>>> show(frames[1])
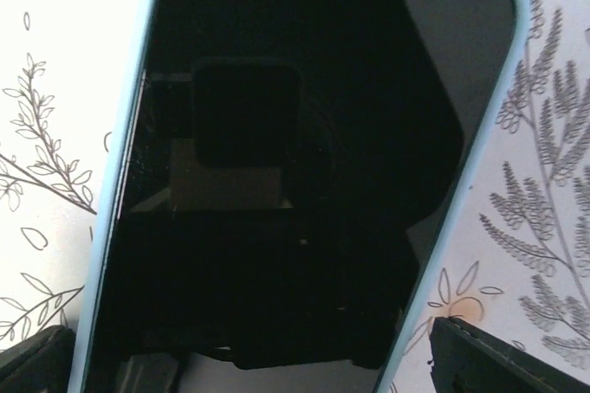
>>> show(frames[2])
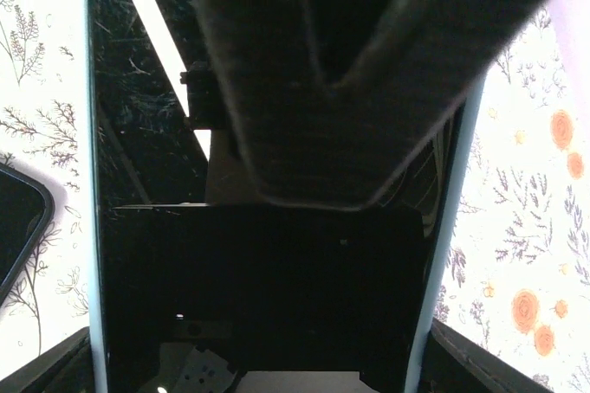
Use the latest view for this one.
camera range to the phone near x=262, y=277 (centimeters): 7.9
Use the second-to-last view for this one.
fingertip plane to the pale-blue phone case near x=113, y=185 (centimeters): 0.9
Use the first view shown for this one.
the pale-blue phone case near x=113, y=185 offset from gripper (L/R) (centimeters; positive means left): 3.4
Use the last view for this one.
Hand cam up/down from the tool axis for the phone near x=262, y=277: up
